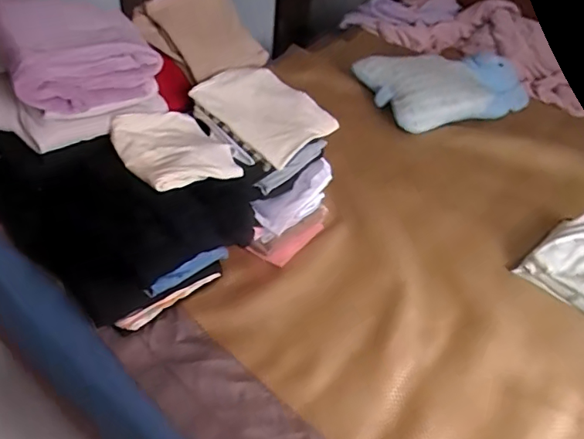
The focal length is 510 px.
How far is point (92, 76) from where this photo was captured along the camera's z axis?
2.658ft

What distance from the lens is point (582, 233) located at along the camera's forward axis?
1.101 m

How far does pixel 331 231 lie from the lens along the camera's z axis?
1.110m

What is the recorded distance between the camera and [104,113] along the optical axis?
869 millimetres

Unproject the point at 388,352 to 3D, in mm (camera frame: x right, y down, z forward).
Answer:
(169, 233, 892)

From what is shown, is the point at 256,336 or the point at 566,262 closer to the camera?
the point at 256,336

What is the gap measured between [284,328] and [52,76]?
0.563 metres

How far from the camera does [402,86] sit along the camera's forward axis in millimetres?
1468

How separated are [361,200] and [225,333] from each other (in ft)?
1.493

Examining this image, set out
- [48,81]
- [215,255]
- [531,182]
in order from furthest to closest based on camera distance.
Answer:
[531,182], [215,255], [48,81]

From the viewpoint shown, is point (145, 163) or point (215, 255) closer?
point (145, 163)

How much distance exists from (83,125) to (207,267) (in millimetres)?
333

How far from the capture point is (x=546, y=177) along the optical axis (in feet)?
4.411

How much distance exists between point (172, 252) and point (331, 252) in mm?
347

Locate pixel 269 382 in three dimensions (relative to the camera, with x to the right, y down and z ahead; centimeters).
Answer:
(-3.7, 27.2, 85.1)

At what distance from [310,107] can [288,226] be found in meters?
0.243

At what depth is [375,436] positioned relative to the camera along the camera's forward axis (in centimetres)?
78.4

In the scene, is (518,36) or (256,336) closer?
(256,336)

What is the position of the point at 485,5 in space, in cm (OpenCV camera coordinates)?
(70.4, -78.0, 185.1)

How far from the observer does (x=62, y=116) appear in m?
0.822

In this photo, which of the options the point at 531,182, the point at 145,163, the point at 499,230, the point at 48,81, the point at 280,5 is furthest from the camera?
the point at 280,5

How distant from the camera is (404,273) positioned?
1015 mm

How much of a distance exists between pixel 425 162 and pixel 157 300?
79.9 cm
